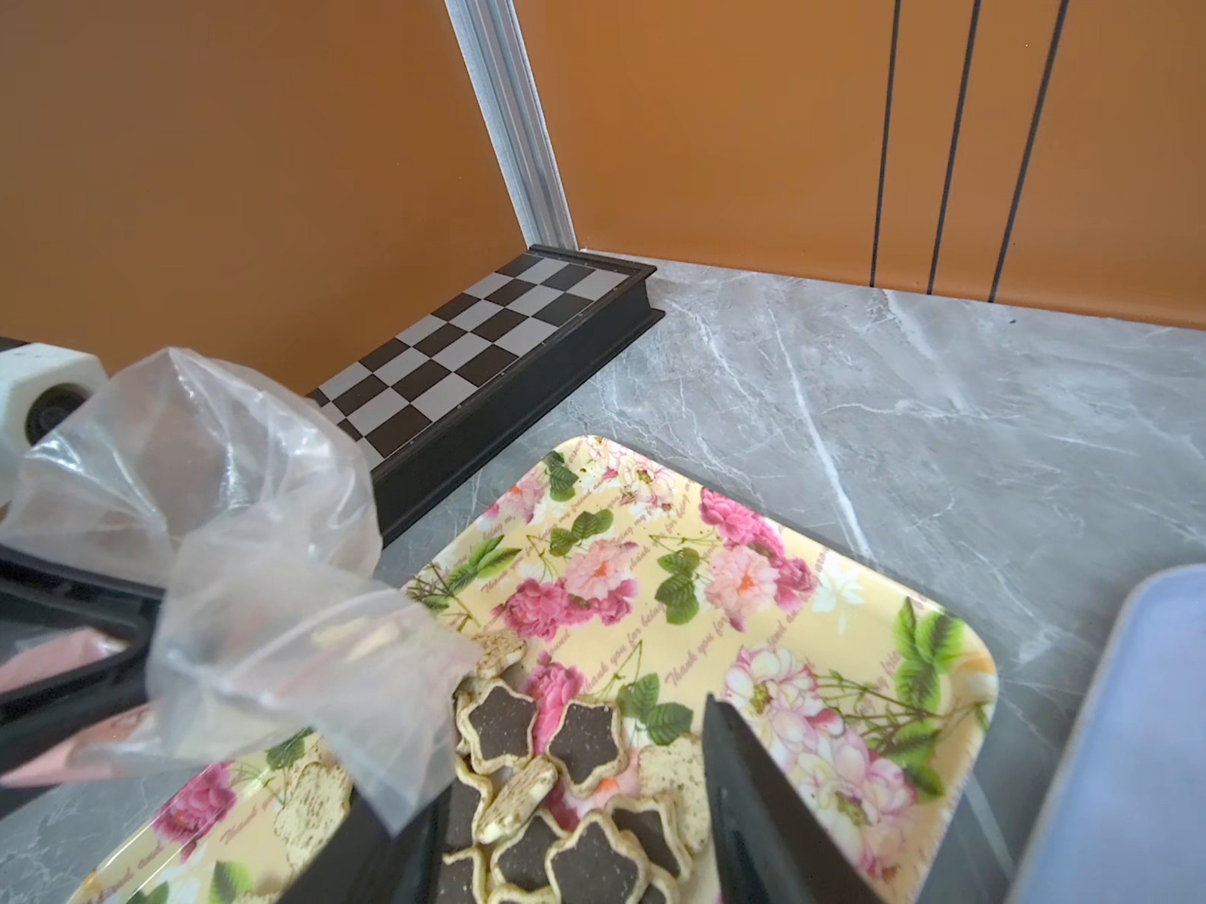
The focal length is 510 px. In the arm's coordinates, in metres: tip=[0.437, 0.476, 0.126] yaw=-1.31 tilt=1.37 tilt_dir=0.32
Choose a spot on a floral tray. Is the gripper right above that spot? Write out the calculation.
Floral tray: at (770, 609)
Going straight down, the gripper lands at: (665, 869)
Gap right in the picture ≈ 0.052 m
Gap up in the picture ≈ 0.078 m
Picture right, in the arm's axes = (cos(yaw), sin(yaw)) = (cos(-1.31), sin(-1.31)) = (0.258, -0.966)
Picture up, in the arm's axes = (-sin(yaw), cos(yaw)) = (0.966, 0.258)
Move = gap right · picture right + gap up · picture up = 0.052 · (0.258, -0.966) + 0.078 · (0.966, 0.258) = (0.089, -0.030) m
New position = tip + move = (0.437, 0.476) + (0.089, -0.030) = (0.526, 0.446) m
Distance to move = √(0.089² + (-0.030)²) = 0.094 m
Lined up (within 0.02 m)? 0.094 ≥ 0.02, so no
